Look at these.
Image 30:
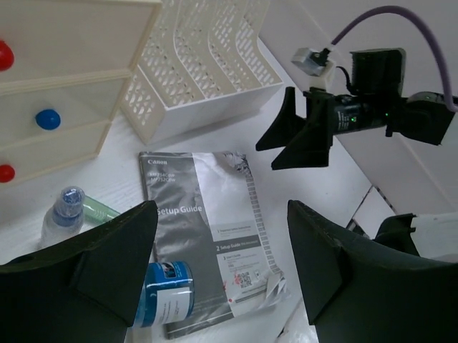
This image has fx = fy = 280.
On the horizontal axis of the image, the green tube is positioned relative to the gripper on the left.
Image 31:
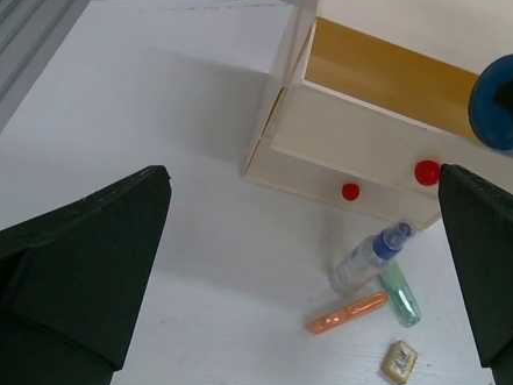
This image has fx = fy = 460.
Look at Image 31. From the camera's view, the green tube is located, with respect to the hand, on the right.
